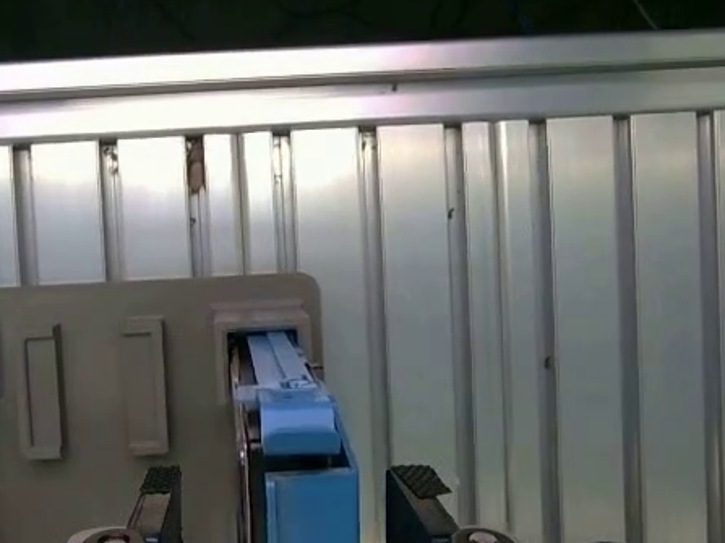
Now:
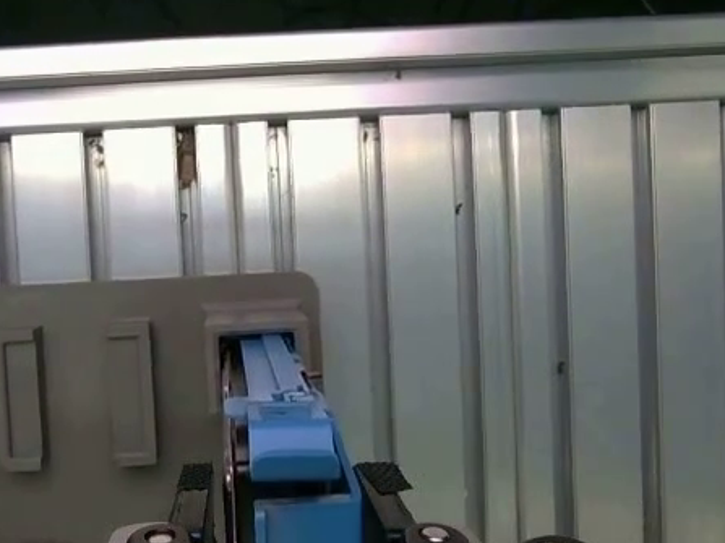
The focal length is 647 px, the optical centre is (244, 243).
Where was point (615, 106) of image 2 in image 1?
[598, 116]
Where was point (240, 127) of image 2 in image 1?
[246, 136]
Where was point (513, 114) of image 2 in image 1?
[502, 124]
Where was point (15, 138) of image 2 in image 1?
[34, 147]
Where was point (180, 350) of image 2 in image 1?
[190, 346]
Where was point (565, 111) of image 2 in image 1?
[550, 121]
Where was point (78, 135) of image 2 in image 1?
[94, 144]
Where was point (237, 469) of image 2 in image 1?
[251, 446]
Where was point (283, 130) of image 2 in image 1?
[286, 139]
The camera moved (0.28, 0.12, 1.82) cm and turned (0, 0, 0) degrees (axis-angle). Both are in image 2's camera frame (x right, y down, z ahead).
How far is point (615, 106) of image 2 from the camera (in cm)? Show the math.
Same point in image 1: (598, 116)
Lens distortion: small
With the camera's turn undone = (598, 116) rotated by (0, 0, 0) degrees = (598, 116)
Parallax in x = 598 − 615 = -17 px
Pixels from centre = 598 − 244 = 354 px
Depth = (focal length × move right − pixels from centre × move ahead) / parallax = (647 × 0.28 − 354 × 1.82) / (-17) = (181.16 − 644.28) / (-17) = -463.12 / (-17) = 27.2 cm
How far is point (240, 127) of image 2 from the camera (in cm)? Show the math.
Same point in image 1: (246, 136)
Lens distortion: small
With the camera's turn undone = (246, 136) rotated by (0, 0, 0) degrees = (246, 136)
Parallax in y = 136 − 127 = 9 px, too small to triangulate
Depth by eye ≈ 28.0 cm
